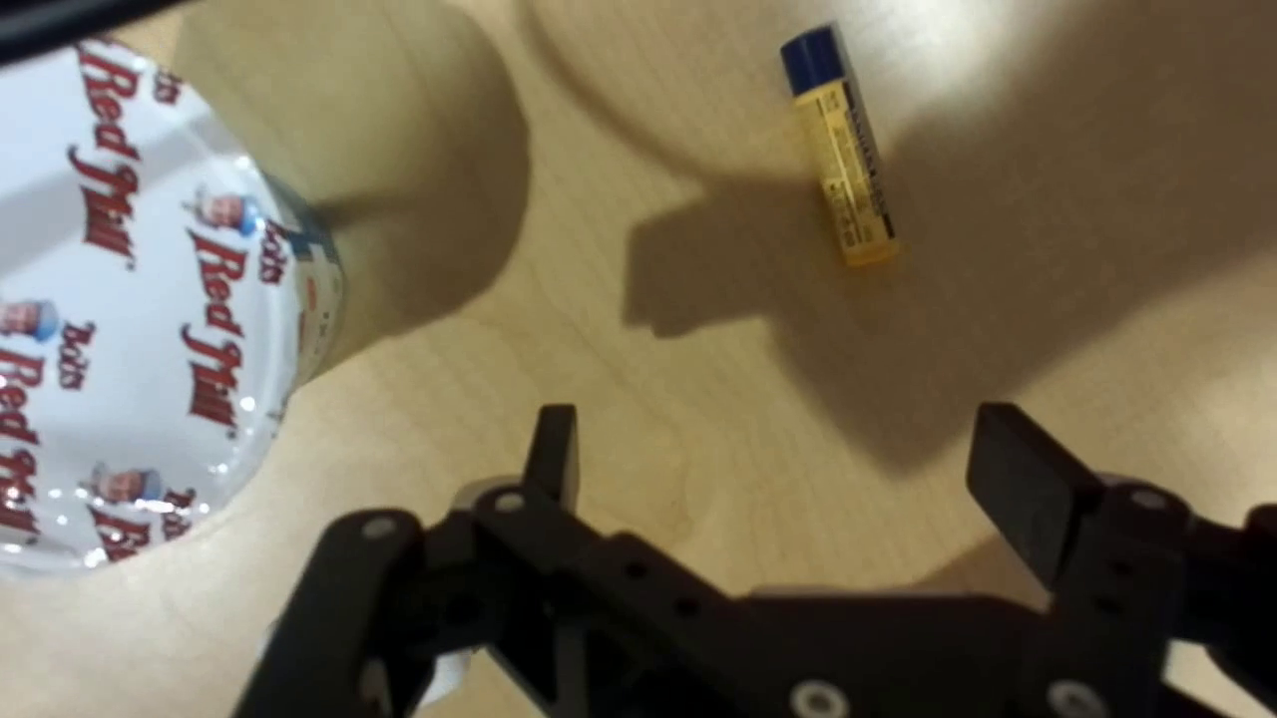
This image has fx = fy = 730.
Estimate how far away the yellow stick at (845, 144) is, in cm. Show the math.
Physical span ≈ 1.8 cm
Opposite edges: (812, 155), (872, 136)
Apparent span = √((872 - 812)² + (155 - 136)²) = 63 px
Distance from the camera = focal length × physical span / apparent span = 730 × 1.8 / 63 = 20.9 cm
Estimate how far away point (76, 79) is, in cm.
12.0
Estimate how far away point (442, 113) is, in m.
0.21
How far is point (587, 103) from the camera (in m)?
0.21
